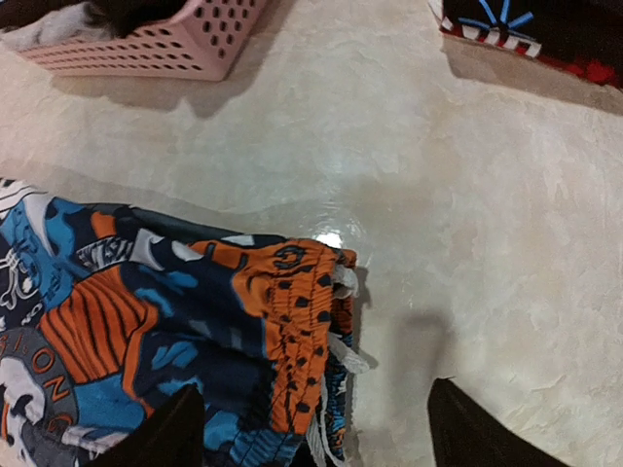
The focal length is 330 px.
1. Report the horizontal and vertical correction that brings the gripper in line with the pink basket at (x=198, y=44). In centimeters, please.
left: 7.7 centimeters, up: 12.2 centimeters
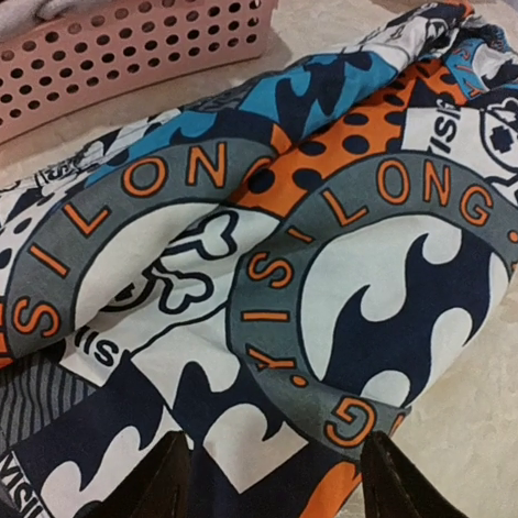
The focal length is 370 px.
2. Report the horizontal and vertical correction that brings the gripper in line with the pink basket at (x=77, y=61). In centimeters, please.
left: 12.7 centimeters, up: 12.0 centimeters
